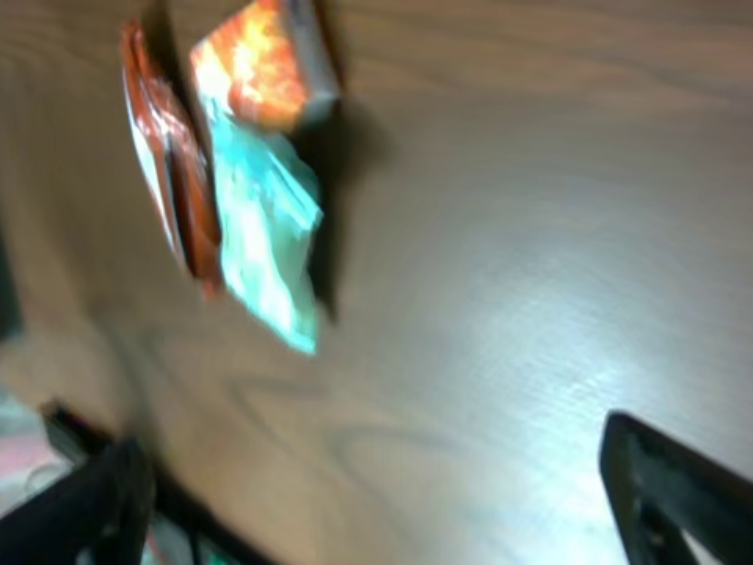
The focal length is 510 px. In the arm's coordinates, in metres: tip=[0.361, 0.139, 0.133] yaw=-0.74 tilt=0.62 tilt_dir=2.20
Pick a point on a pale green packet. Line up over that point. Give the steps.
Pale green packet: pixel (265, 181)
Going straight down, the gripper lands at: (568, 276)
Offset right in the picture ≈ -0.121 m
Offset up in the picture ≈ 0.035 m
Picture right, in the arm's axes = (cos(yaw), sin(yaw)) = (cos(-0.74), sin(-0.74)) = (0.738, -0.674)
Picture up, in the arm's axes = (-sin(yaw), cos(yaw)) = (0.674, 0.738)
Move = offset right · picture right + offset up · picture up = -0.121 · (0.738, -0.674) + 0.035 · (0.674, 0.738) = (-0.066, 0.107) m
Target = tip + move = (0.361, 0.139) + (-0.066, 0.107) = (0.295, 0.246) m
Distance to move = √((-0.066)² + 0.107²) = 0.126 m
Lined up before moving (within 0.02 m)? 0.126 ≥ 0.02, so no
